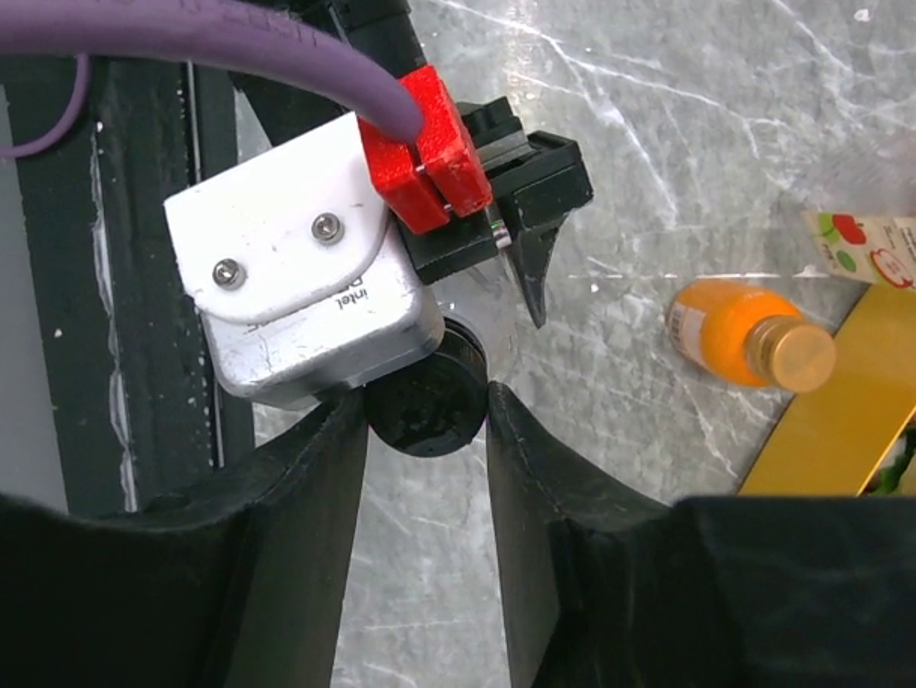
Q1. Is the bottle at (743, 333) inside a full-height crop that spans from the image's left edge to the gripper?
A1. No.

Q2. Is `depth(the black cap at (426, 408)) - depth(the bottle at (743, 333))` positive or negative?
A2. Negative.

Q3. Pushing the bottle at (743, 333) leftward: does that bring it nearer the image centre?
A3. Yes.

